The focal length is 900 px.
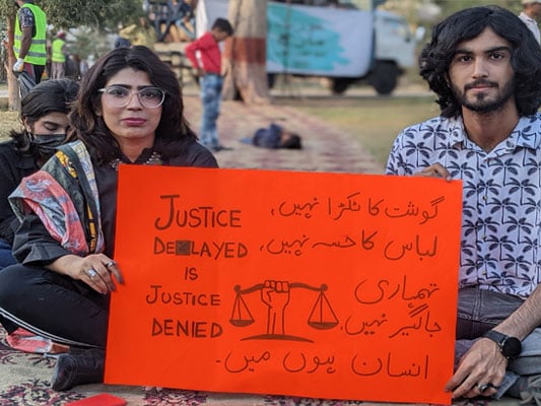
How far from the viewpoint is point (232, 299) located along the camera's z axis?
7.89 ft

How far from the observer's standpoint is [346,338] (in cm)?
236

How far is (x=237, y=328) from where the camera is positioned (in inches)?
94.3

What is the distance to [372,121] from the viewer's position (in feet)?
36.6

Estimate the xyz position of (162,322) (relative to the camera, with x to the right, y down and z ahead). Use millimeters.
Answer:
(-287, 318, 2413)

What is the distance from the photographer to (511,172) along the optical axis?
2.51 meters

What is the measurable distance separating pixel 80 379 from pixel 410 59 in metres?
12.9

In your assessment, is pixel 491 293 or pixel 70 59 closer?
pixel 491 293

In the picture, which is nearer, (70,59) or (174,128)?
(174,128)

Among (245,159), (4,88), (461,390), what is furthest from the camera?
(245,159)

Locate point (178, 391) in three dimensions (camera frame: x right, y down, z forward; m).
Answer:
(-0.25, 0.51, 2.44)

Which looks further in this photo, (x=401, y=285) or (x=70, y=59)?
(x=70, y=59)

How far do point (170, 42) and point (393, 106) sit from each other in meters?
6.75

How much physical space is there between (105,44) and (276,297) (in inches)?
69.7

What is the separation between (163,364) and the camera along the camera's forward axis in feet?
7.89

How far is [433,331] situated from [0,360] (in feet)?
4.09

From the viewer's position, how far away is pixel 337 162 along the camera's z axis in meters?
7.69

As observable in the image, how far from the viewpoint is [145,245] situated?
2.43 m

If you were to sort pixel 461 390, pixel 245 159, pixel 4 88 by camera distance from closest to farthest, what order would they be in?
pixel 461 390 < pixel 4 88 < pixel 245 159

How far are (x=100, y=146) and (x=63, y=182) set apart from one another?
144mm

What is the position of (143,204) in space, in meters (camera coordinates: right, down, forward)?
(-0.34, 0.00, 2.45)

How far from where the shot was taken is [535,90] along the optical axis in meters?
2.51

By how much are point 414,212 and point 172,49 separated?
483cm
